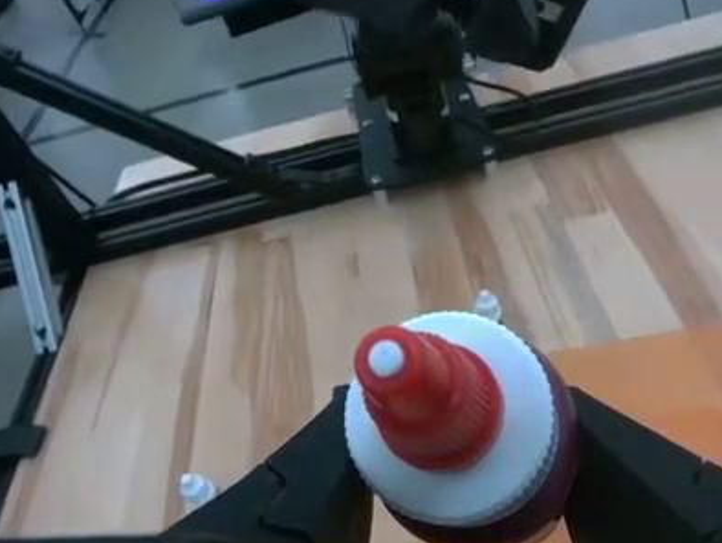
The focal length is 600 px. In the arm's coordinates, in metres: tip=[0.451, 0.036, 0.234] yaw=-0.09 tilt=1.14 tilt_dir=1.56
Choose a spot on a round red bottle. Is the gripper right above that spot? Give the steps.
Round red bottle: at (455, 433)
Going straight down, the gripper lands at: (462, 407)
Error right in the image ≈ 0.001 m
Error up in the image ≈ -0.021 m
Image right, in the arm's axes = (cos(yaw), sin(yaw)) = (cos(-0.09), sin(-0.09)) = (0.996, -0.090)
Image up, in the arm's axes = (-sin(yaw), cos(yaw)) = (0.090, 0.996)
Move = error right × image right + error up × image up = 0.001 × (0.996, -0.090) + (-0.021) × (0.090, 0.996) = (-0.001, -0.021) m
Goal = tip + move = (0.451, 0.036) + (-0.001, -0.021) = (0.450, 0.015) m
Length of the move = √((-0.001)² + (-0.021)²) = 0.021 m
Lined up (within 0.02 m)? 0.021 ≥ 0.02, so no
